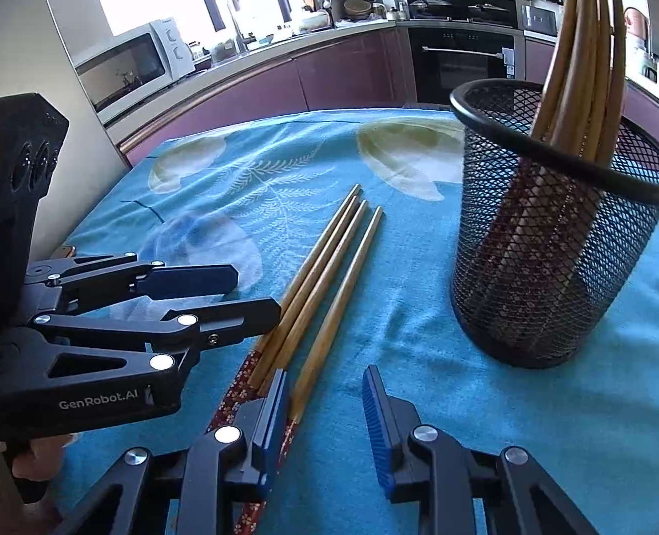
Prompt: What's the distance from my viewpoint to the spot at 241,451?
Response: around 7 centimetres

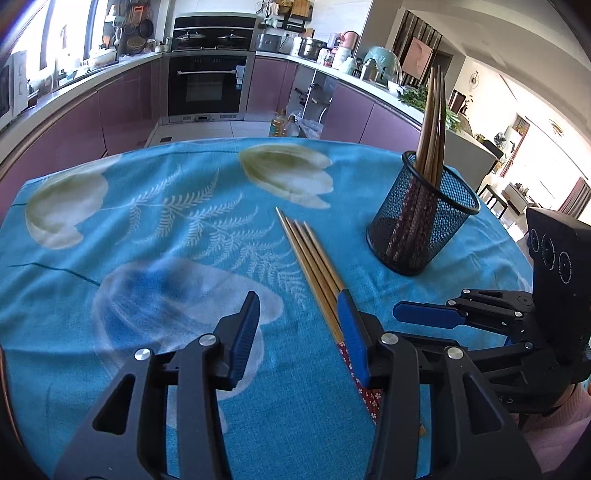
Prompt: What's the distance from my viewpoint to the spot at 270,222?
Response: around 22 centimetres

